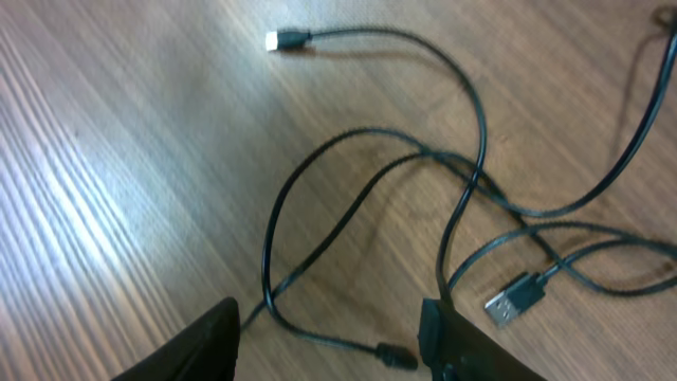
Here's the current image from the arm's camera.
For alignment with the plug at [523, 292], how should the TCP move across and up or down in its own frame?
3.8 inches to the right and 2.0 inches down.

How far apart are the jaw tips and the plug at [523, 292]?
5.1 inches.

